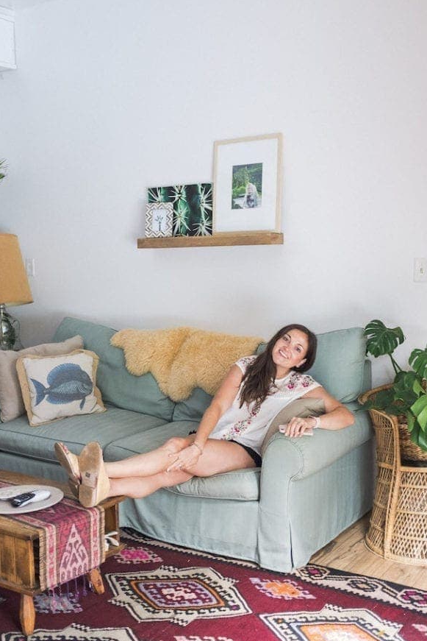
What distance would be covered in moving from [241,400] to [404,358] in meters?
0.83

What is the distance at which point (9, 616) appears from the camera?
97.8 inches

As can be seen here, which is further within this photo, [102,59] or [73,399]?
[102,59]

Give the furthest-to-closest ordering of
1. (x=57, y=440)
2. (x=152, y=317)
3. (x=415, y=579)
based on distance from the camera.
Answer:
(x=152, y=317), (x=57, y=440), (x=415, y=579)

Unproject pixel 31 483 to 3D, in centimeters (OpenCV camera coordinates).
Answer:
(-72, 64, 279)

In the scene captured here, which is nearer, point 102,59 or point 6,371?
point 6,371

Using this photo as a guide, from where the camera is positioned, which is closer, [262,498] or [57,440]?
[262,498]

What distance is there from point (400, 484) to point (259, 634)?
948 millimetres

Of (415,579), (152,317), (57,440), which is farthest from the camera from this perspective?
(152,317)

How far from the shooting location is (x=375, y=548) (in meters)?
3.05

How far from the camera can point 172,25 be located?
399 centimetres

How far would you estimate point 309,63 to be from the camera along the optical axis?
11.5 feet

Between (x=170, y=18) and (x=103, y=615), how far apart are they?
311cm

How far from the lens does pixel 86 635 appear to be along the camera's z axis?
2342 millimetres

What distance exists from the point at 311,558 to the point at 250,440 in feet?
1.79

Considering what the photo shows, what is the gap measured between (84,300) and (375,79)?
2218mm

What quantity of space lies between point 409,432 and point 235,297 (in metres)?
1.33

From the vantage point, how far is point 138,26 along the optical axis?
412 cm

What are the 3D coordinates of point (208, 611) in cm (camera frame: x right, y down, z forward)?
(-2, 102, 249)

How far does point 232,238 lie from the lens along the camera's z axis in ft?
12.0

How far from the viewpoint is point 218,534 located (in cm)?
294

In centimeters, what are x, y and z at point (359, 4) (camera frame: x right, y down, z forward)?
(68, -148, 334)

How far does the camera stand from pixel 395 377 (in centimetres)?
312
